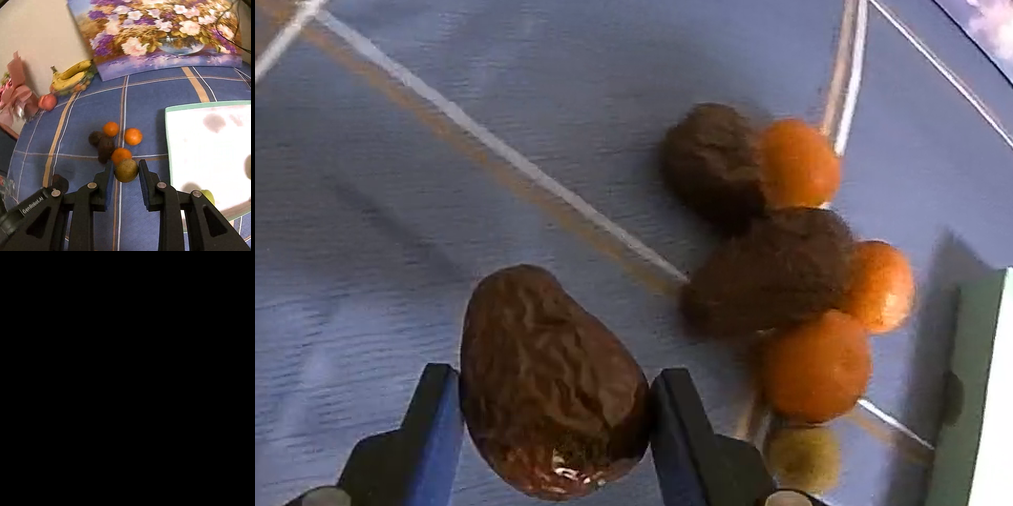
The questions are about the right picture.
Compared to 0.97 inches, is the wrinkled dark brown fruit seen at (548, 394) wider? (Y/N)
Y.
Of the small brownish fruit seen at (802, 456) and the wrinkled dark brown fruit seen at (548, 394), which sits deeper in the scene?
small brownish fruit
Length of the straight line joining the wrinkled dark brown fruit seen at (548, 394) and the small brownish fruit seen at (802, 456) in inches?
4.9
